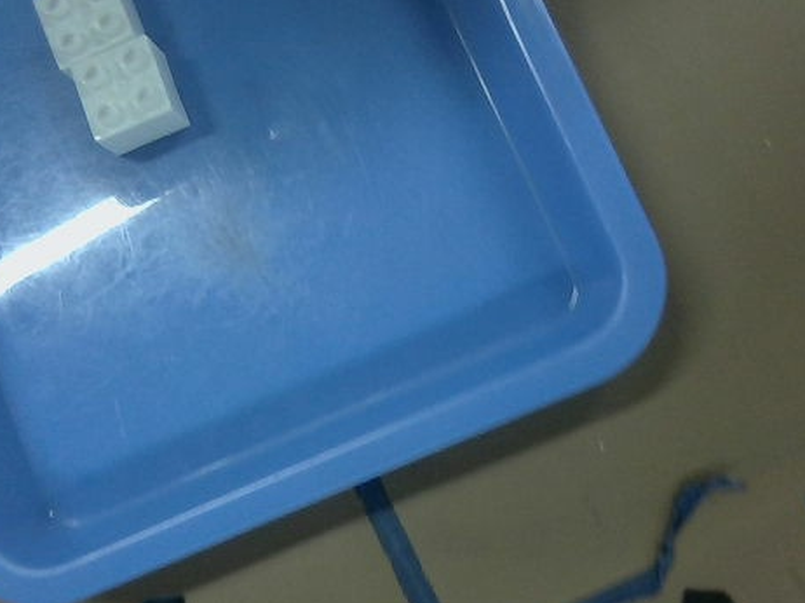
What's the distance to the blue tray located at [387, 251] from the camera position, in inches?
Roughly 11.9 inches from the viewpoint.
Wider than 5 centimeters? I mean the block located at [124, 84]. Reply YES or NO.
NO
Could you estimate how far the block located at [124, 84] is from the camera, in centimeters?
It's roughly 30.3 centimeters from the lens.
